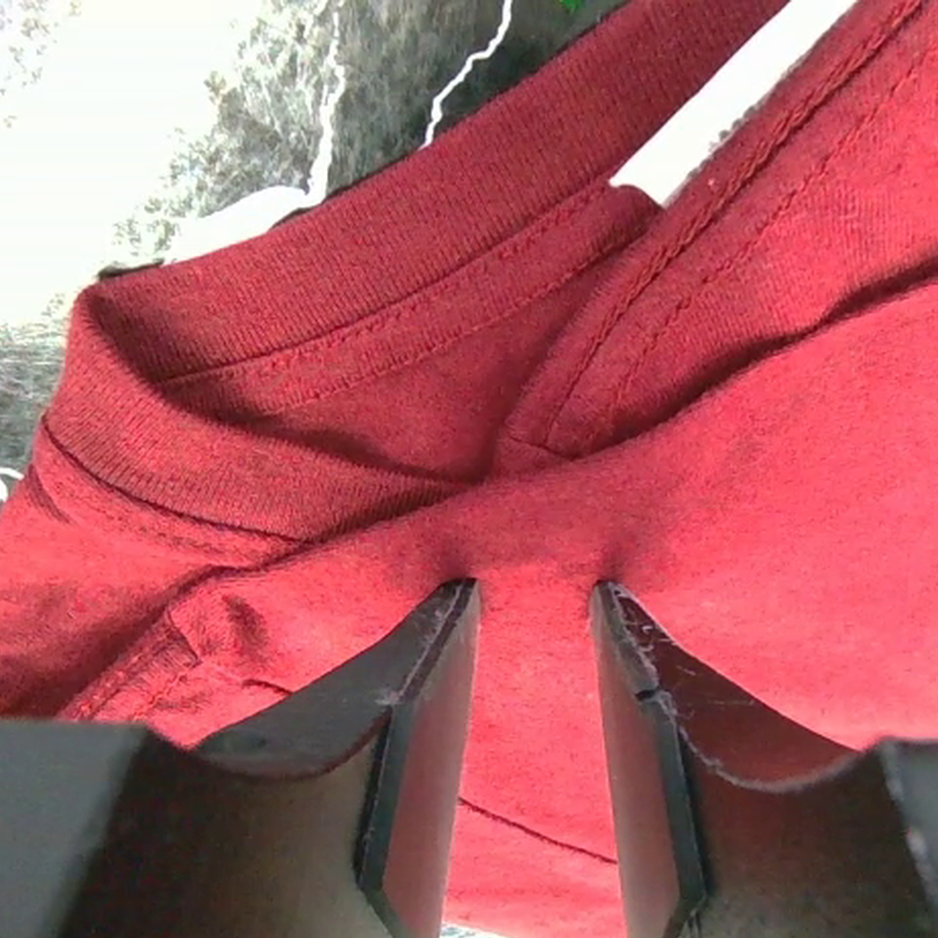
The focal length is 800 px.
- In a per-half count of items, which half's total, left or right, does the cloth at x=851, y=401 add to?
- right
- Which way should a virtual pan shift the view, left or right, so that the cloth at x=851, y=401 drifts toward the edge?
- left
